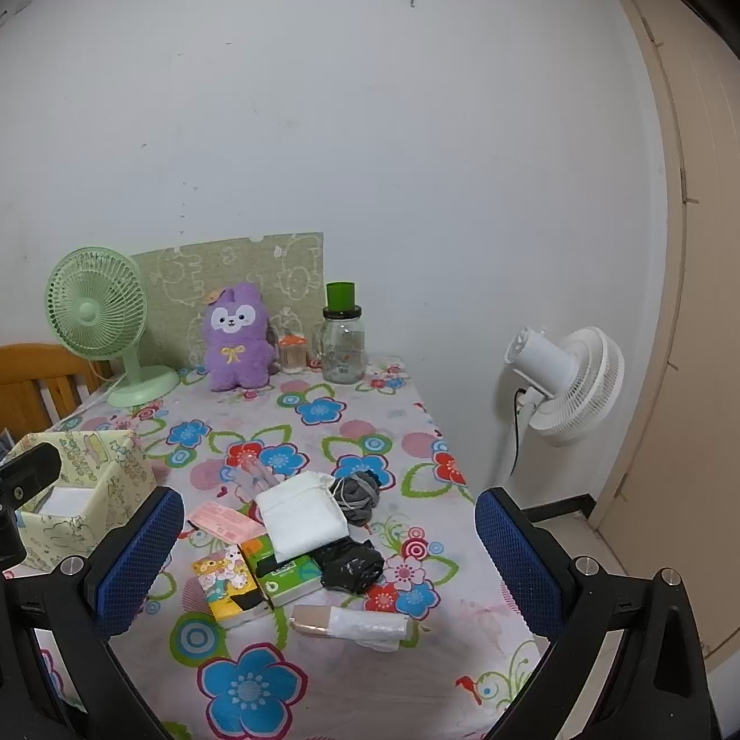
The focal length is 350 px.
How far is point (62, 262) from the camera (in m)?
0.45
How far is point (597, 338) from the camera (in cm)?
58.1
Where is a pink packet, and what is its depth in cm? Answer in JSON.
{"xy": [222, 522], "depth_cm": 35.0}
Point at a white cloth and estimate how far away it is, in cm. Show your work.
Pixel: (301, 517)
Opposite edges: (265, 527), (335, 501)
Size in pixels = √((335 - 265)² + (527 - 501)²) = 75 px
Actual size ≈ 7.0 cm
Distance = focal length × actual size / size in pixels = 350 × 7.0 / 75 = 32.7 cm
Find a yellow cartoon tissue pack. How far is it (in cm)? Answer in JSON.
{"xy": [235, 599], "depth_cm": 25.0}
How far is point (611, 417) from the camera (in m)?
0.92
